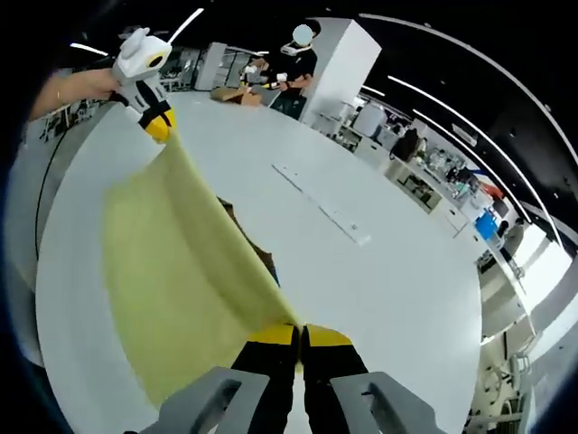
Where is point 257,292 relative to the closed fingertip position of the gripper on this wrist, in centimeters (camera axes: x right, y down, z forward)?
(-3.9, -1.5, 0.1)

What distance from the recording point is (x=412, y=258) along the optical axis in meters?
0.403

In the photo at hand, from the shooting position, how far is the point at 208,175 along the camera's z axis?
0.342 meters

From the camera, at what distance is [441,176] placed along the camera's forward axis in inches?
161.06

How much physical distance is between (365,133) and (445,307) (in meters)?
2.227

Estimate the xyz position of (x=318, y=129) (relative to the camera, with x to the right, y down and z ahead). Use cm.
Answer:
(30.8, -155.2, 250.4)

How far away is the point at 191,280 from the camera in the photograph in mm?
161

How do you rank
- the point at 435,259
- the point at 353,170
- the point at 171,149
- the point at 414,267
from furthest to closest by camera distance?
1. the point at 353,170
2. the point at 435,259
3. the point at 414,267
4. the point at 171,149

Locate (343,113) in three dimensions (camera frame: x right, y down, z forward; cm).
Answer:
(59.1, -155.7, 204.2)

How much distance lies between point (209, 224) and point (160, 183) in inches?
4.79

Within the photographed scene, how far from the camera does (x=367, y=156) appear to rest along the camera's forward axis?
6.605 feet

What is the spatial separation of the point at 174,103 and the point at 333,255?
1152 mm

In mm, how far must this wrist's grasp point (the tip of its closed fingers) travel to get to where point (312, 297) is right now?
115

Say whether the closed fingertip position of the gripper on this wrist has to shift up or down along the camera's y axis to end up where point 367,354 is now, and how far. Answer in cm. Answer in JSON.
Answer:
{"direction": "down", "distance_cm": 9.8}

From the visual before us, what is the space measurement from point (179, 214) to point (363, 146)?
2267mm

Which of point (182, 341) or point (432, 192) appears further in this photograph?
point (432, 192)

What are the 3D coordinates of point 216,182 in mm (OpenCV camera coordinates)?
(-157, -102, 337)

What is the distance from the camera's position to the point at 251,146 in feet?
1.713

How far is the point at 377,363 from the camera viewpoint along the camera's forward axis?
0.630ft

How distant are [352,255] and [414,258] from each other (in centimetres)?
21.0

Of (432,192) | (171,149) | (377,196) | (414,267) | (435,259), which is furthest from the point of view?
(432,192)

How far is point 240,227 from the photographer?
0.276 metres

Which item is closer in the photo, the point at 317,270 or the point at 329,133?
the point at 317,270

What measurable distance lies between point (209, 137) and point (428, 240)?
2.486 feet

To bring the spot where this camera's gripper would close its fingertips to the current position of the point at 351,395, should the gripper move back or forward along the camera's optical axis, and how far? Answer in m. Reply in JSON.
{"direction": "back", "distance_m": 0.083}

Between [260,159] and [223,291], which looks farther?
[260,159]

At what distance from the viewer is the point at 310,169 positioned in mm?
530
